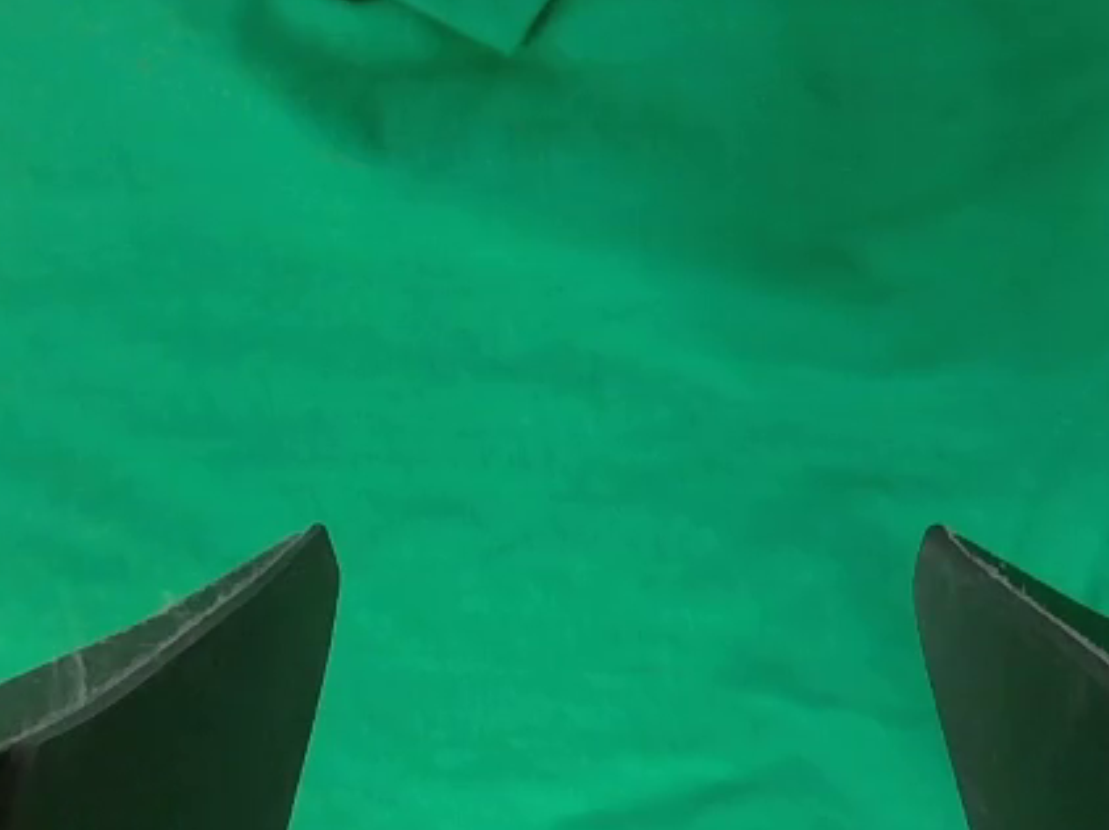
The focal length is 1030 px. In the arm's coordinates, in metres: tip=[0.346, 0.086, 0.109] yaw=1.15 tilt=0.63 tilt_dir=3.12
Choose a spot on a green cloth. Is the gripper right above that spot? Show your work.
Green cloth: at (808, 177)
Where the gripper would land: (735, 396)
Offset right in the image ≈ 0.015 m
Offset up in the image ≈ 0.049 m
Image right, in the arm's axes = (cos(yaw), sin(yaw)) = (cos(1.15), sin(1.15)) = (0.408, 0.913)
Image up, in the arm's axes = (-sin(yaw), cos(yaw)) = (-0.913, 0.408)
Move = offset right × image right + offset up × image up = 0.015 × (0.408, 0.913) + 0.049 × (-0.913, 0.408) = (-0.039, 0.034) m
Target = tip + move = (0.346, 0.086) + (-0.039, 0.034) = (0.307, 0.120) m
Distance to move = √((-0.039)² + 0.034²) = 0.052 m
Lined up (within 0.02 m)? 0.052 ≥ 0.02, so no
